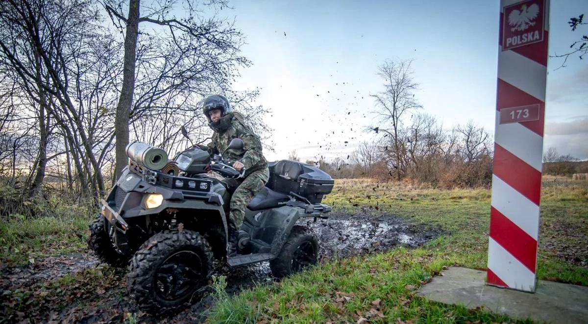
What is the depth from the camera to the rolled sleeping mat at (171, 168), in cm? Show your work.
Edge pixels: (165, 164), (178, 175)
Physical size parallel to the image plane ≈ 16.9 cm
Size in pixels = √((178 - 165)² + (175 - 164)²) = 17 px
Focal length ≈ 300 px
Distance from the camera = focal length · physical size / size in pixels = 300 · 16.9 / 17 = 298.2 cm
